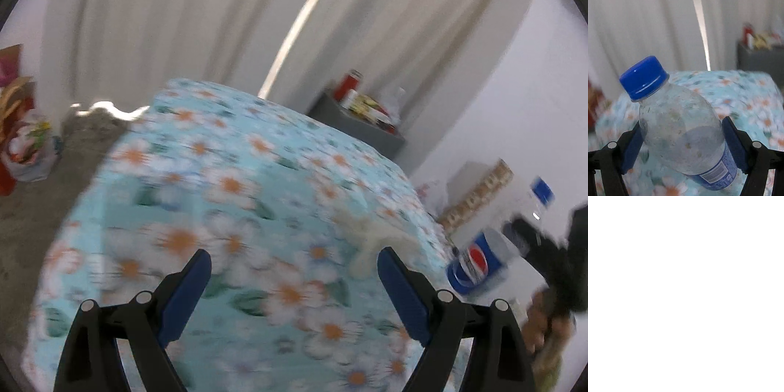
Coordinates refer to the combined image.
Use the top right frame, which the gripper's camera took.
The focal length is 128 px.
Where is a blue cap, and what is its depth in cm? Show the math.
Location: (643, 77)
Opposite edges: (626, 91), (662, 66)
Size in the image = sqrt((662 - 626)^2 + (91 - 66)^2) = 44 px
True size ≈ 3.0 cm
Depth = focal length * true size / size in the image = 128 * 3.0 / 44 = 8.7 cm
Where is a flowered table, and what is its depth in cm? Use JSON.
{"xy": [747, 91], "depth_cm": 37.5}
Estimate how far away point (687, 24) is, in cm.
98.3
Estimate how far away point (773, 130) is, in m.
0.24
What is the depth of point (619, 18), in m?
0.93
